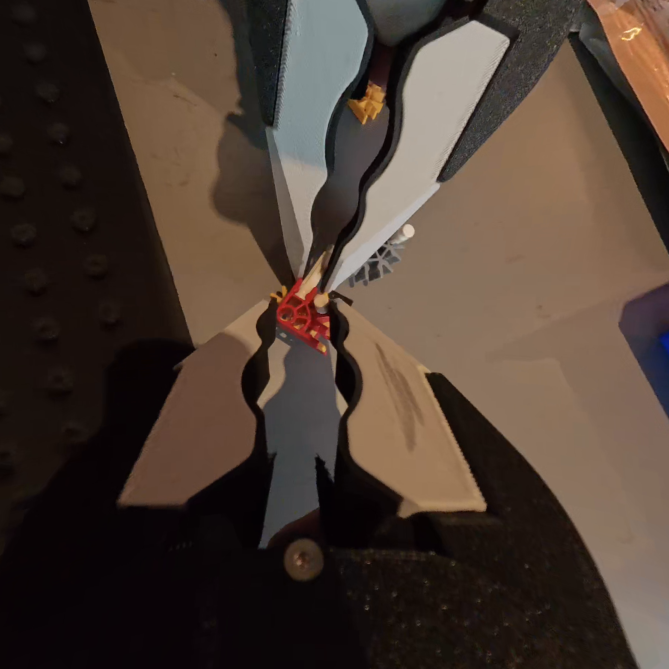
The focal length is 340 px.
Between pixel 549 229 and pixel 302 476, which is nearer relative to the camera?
pixel 302 476

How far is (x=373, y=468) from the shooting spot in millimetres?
70

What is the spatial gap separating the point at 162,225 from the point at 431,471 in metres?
0.167

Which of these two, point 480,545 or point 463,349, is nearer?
point 480,545

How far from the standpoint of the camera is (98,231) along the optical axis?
5.56 inches

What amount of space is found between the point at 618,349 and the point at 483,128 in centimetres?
17.2

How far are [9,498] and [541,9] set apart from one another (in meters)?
0.228

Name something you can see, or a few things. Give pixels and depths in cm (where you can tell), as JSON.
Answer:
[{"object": "white rod", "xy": [408, 232]}, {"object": "red connector", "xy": [298, 320], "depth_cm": 15.0}]

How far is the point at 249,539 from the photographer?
0.475ft

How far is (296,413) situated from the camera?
164mm

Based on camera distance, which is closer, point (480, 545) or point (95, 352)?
point (480, 545)

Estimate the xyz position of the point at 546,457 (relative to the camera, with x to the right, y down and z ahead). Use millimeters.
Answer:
(110, 65, 190)

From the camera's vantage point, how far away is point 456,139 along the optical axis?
0.391 ft

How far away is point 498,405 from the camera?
19.1 cm

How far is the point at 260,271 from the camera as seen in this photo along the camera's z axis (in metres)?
0.176

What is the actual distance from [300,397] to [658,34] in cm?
36.4

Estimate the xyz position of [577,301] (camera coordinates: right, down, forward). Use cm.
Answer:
(14.3, -1.9, 21.8)

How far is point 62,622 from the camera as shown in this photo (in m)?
0.042
